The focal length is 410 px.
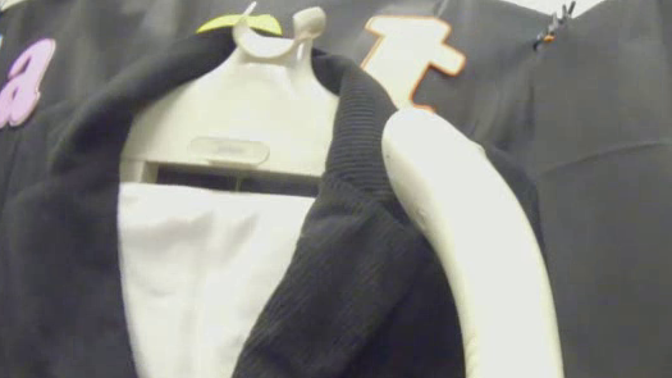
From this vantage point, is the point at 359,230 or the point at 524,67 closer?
the point at 359,230

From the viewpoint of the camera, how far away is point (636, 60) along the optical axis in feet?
1.451

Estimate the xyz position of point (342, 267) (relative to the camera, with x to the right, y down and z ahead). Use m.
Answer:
(0.002, 0.038, 0.176)

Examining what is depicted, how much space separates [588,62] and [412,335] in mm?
619

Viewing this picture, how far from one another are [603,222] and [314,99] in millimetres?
425

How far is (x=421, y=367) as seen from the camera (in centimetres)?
17.3

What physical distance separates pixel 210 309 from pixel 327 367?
66mm

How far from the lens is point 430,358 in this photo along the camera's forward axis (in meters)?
0.175

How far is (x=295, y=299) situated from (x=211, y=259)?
5.3cm

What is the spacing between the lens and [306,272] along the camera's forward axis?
0.174 meters

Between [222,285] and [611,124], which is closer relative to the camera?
[222,285]

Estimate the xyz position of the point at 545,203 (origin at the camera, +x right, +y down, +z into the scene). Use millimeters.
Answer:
(329, 22, 590)

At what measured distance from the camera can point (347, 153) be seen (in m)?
0.205

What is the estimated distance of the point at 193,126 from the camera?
23.0 centimetres

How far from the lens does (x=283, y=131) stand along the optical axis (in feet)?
0.762

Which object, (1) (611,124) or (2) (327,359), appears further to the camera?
(1) (611,124)

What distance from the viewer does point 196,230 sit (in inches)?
7.83

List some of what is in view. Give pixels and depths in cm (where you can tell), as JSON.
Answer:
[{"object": "cream hanger", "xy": [241, 118]}, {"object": "cream garment steamer", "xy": [497, 323]}, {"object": "dark garment", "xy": [337, 285], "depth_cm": 17.4}]
